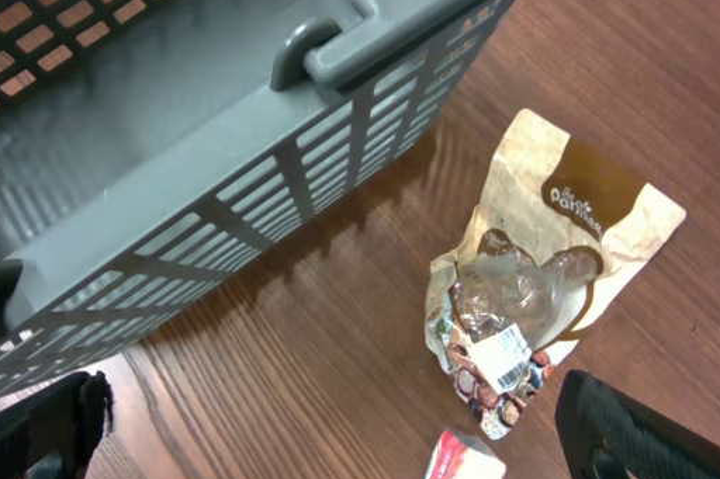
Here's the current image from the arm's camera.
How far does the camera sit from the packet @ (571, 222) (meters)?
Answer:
approx. 0.334m
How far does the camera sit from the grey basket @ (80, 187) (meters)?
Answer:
approx. 0.373m
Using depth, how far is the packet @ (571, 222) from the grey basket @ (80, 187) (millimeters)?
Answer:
approx. 386mm
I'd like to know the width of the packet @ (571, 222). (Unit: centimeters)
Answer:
approx. 12.1cm
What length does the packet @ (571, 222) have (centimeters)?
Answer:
approx. 19.8cm
